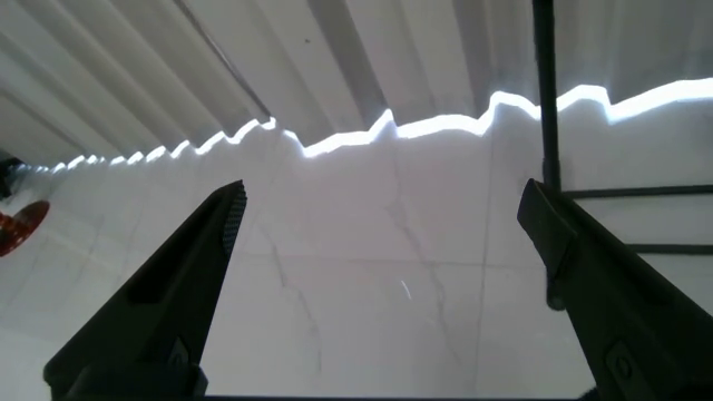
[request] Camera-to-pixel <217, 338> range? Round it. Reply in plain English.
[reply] Looks like 40 inches.
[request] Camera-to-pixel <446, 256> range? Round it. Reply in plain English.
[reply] Looks like 35 inches.
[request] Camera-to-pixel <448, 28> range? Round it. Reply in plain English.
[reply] Looks like 36 inches.
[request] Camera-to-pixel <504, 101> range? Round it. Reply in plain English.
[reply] Looks like 42 inches.
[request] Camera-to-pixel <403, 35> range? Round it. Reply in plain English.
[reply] Looks like 39 inches.
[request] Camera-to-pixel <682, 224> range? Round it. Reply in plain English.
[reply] Looks like 29 inches.
